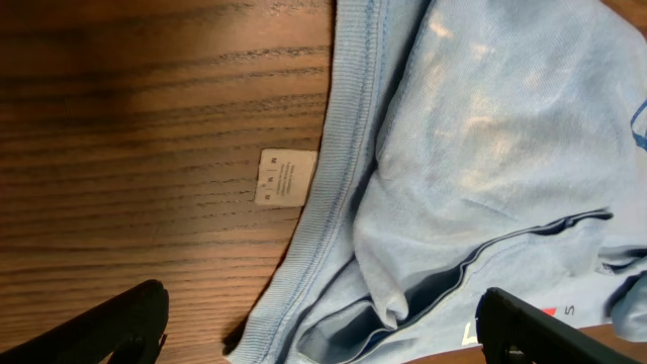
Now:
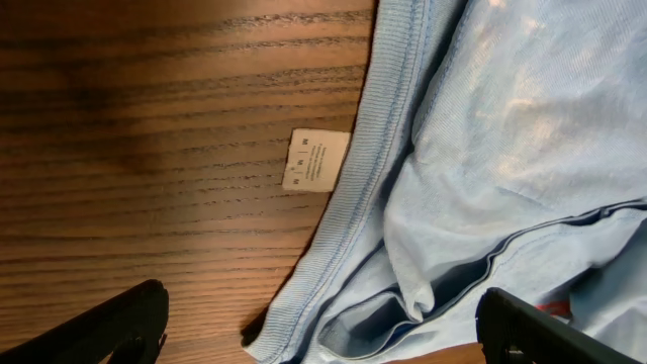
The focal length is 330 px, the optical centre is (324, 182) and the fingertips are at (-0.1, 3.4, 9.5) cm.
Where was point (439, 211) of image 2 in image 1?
[407, 223]
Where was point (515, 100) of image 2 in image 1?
[474, 118]
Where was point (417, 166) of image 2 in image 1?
[381, 181]
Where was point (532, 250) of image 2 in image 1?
[503, 258]
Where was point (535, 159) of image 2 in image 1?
[496, 172]
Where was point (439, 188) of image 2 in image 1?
[405, 201]
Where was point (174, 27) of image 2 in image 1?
[176, 62]
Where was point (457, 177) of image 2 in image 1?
[422, 190]
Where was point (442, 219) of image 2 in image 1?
[411, 230]
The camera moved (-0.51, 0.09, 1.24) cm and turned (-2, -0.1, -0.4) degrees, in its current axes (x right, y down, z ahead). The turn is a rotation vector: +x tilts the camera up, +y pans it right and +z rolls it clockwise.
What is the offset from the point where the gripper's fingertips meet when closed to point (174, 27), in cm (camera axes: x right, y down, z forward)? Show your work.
In image 1: (176, 62)
Lens distortion: small
Corrected for the turn = (176, 62) rotated by (2, 0.1, 0.4) degrees = (176, 48)
Parallax in y = 48 − 27 = 21 px
Pixels from centre = 48 − 182 = -134 px
Depth = (focal length × move down − pixels from centre × move ahead) / parallax = (330 × 0.09 − (-134) × 1.24) / 21 = (29.7 − (-166.16)) / 21 = 195.86 / 21 = 9.3 cm
Right of the camera = (x − centre x) × depth / focal length = (174 − 324) × 9.3 / 330 = -4.2 cm
Down from the camera = (y − centre y) × depth / focal length = (27 − 182) × 9.3 / 330 = -4.4 cm
From the fingertips = (right, down, depth) − fingertips = (-4.2, -4.4, 9.3) − (-0.1, 3.4, 9.5) = (-4.1, -7.8, -0.2) cm
Between the fingers? no
